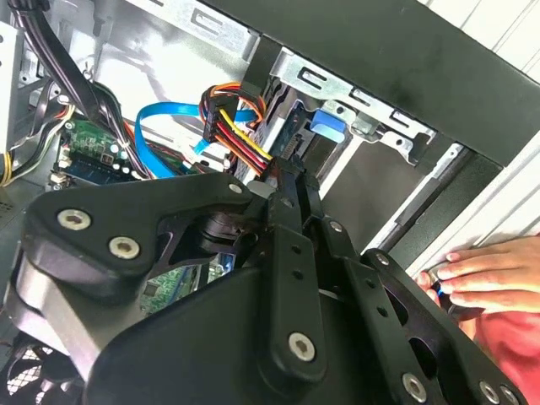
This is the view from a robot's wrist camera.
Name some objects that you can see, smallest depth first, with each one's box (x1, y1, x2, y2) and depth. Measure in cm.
1. black cable bundle: [8, 0, 149, 178]; 20.2 cm
2. green circuit board: [67, 120, 123, 165]; 31.3 cm
3. black cable bundle: [12, 119, 59, 178]; 31.3 cm
4. black cooling fan: [0, 333, 84, 405]; 33.7 cm
5. green circuit board: [140, 268, 193, 315]; 42.4 cm

